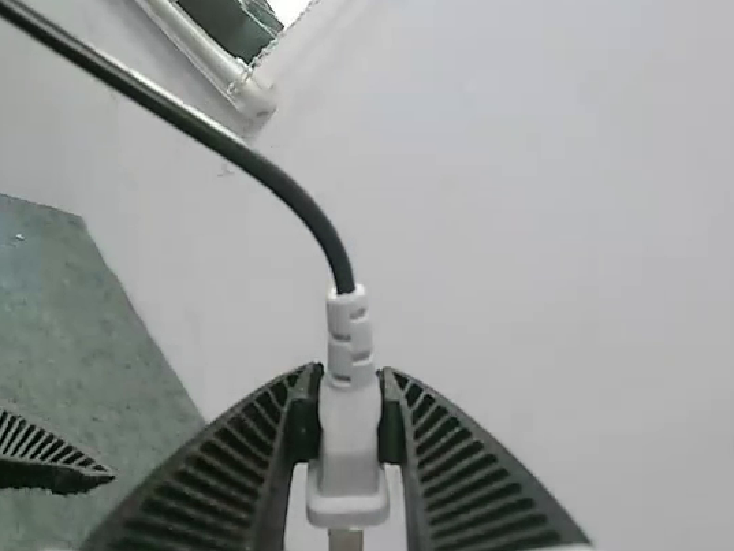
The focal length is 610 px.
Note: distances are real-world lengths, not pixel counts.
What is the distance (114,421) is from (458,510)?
497mm

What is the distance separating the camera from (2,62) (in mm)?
825

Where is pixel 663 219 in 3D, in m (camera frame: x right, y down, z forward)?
(0.228, -0.043, 0.466)

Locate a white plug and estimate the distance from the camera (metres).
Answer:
(346, 469), 0.116 metres

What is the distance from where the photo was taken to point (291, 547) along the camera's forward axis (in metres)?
0.55

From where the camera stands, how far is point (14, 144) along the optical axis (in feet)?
2.60

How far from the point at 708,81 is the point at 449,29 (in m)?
0.23

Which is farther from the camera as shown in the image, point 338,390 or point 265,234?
point 265,234

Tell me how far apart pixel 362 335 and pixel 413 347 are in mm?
426

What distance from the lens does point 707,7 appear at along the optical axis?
476 millimetres

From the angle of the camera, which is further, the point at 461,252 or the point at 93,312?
the point at 93,312

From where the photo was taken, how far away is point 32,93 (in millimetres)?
791

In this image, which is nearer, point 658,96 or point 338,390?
point 338,390

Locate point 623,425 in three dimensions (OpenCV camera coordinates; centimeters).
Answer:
(19.1, 11.1, 45.4)

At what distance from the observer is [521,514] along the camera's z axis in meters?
0.08

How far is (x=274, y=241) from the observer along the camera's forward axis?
61.3 cm

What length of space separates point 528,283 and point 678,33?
234 mm

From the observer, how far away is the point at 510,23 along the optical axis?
0.54 metres
